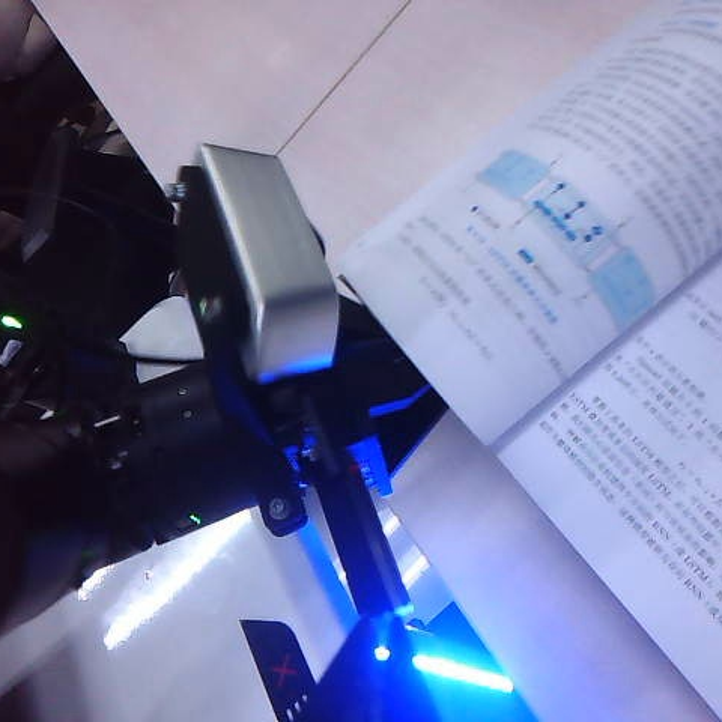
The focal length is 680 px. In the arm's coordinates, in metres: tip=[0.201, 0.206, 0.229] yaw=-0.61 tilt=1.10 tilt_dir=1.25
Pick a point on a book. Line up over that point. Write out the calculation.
Book: at (664, 304)
Going straight down, the gripper lands at: (690, 685)
Offset right in the picture ≈ 0.012 m (measured parallel to the ground, though from here the point appears left of the landing spot)
Offset up in the picture ≈ 0.146 m
Picture right, in the arm's axes = (cos(yaw), sin(yaw)) = (cos(-0.61), sin(-0.61)) = (0.820, -0.573)
Picture up, in the arm's axes = (-sin(yaw), cos(yaw)) = (0.573, 0.820)
Move = offset right × picture right + offset up × picture up = 0.012 × (0.820, -0.573) + 0.146 × (0.573, 0.820) = (0.093, 0.113) m
Target = tip + move = (0.201, 0.206) + (0.093, 0.113) = (0.294, 0.319) m
Distance to move = √(0.093² + 0.113²) = 0.146 m
Lined up before the move (within 0.02 m)? 0.146 ≥ 0.02, so no
